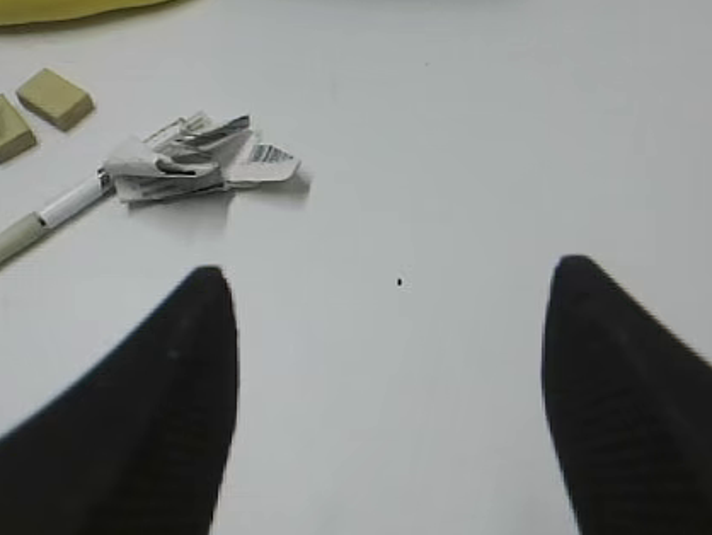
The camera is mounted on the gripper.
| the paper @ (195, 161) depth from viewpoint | 40.4 cm |
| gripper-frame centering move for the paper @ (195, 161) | Left: 9.2 cm, down: 9.8 cm |
